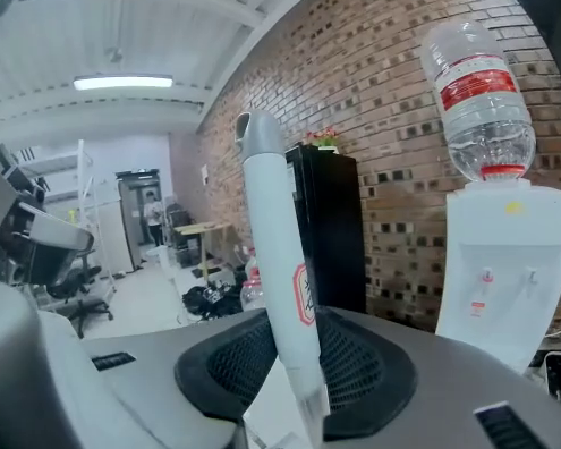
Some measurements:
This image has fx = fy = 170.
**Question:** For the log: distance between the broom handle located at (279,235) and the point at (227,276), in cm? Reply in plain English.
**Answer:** It comes to 263.0 cm.

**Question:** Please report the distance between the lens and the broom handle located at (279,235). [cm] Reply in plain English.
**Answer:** Estimated at 8.0 cm.

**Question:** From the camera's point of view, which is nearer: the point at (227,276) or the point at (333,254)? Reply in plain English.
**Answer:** The point at (333,254) is the nearer one.

